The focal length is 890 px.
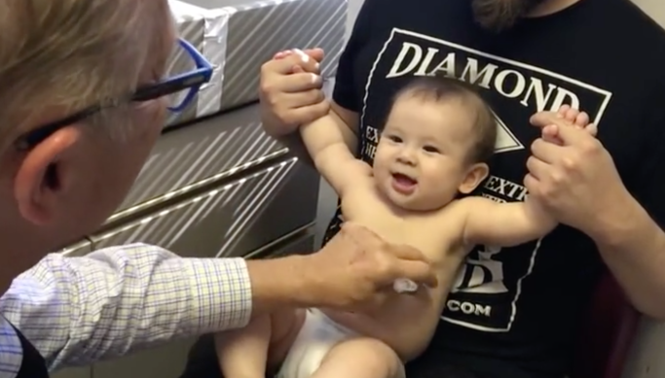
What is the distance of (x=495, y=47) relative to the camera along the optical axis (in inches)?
51.6

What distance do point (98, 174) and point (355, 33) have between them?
83cm

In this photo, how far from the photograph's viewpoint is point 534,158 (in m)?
1.14

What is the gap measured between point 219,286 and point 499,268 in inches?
16.3

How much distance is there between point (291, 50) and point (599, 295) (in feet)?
2.05

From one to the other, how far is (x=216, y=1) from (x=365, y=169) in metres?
0.91

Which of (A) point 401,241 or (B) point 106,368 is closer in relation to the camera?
(A) point 401,241

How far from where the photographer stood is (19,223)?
2.25 feet

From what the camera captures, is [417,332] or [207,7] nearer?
[417,332]

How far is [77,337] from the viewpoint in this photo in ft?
3.26

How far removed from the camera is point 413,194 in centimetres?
126

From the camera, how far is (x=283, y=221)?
1.78 m

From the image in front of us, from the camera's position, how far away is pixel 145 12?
66cm

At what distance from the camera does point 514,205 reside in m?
1.21

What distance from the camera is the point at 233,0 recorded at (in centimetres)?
210

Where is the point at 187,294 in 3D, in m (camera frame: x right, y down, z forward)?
(-0.17, 0.13, 1.07)

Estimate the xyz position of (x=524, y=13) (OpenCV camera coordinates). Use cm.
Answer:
(27, -25, 127)

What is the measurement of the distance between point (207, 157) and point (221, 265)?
0.44 metres

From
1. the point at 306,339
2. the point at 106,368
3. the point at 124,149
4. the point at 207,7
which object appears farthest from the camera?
the point at 207,7

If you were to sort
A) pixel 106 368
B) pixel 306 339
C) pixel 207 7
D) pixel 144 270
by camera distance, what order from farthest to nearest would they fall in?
pixel 207 7 → pixel 106 368 → pixel 306 339 → pixel 144 270

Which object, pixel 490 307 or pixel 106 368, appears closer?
pixel 490 307

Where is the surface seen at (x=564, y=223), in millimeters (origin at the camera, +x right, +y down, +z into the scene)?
(295, 44, 1149)

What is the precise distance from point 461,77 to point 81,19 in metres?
0.81
